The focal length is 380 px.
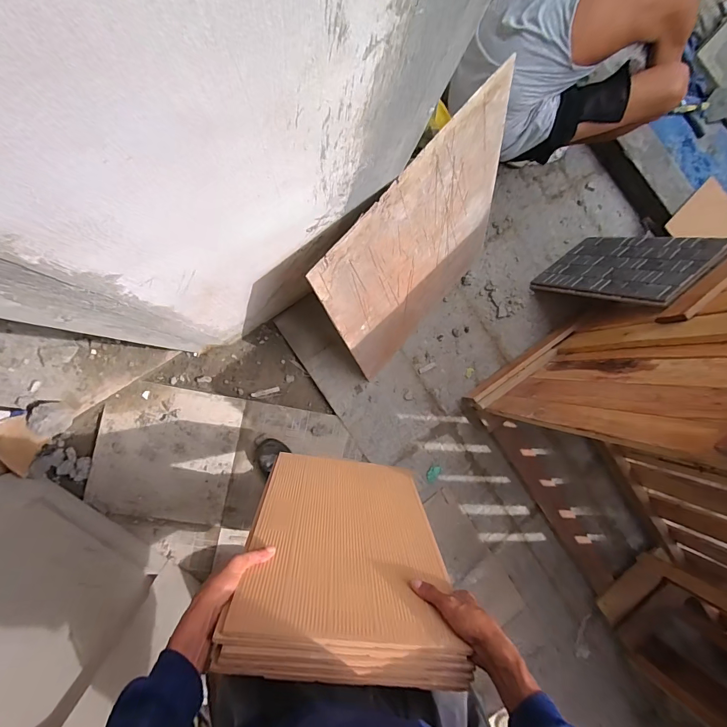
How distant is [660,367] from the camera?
0.835 meters

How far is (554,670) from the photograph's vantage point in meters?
1.324

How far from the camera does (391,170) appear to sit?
64.4cm

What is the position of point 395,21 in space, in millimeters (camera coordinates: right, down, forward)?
(27, -284, 318)

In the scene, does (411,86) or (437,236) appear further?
(437,236)

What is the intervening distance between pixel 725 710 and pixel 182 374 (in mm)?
1942

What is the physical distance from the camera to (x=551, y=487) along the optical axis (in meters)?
1.332

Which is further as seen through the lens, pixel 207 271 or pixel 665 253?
pixel 665 253

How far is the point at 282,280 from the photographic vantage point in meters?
0.875

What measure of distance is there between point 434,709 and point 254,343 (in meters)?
1.005

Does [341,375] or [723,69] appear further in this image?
[723,69]

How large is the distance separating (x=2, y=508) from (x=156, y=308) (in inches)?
30.60

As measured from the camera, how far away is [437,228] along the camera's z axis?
0.942 meters

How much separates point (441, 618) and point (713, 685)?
4.550 feet

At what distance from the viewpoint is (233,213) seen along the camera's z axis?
44.7 centimetres

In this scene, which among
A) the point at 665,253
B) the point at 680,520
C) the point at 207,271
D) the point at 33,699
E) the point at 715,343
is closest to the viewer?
the point at 207,271

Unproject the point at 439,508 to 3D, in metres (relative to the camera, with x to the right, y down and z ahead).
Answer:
(0.252, 0.484, 1.279)

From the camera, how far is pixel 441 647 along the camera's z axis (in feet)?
1.506

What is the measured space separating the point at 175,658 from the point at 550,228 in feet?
5.048

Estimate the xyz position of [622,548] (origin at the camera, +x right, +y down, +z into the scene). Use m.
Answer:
(0.932, 0.664, 1.379)

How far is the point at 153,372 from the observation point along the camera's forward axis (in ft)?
3.741

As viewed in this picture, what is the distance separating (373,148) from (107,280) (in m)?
0.372

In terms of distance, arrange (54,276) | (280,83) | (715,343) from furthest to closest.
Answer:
(715,343), (54,276), (280,83)
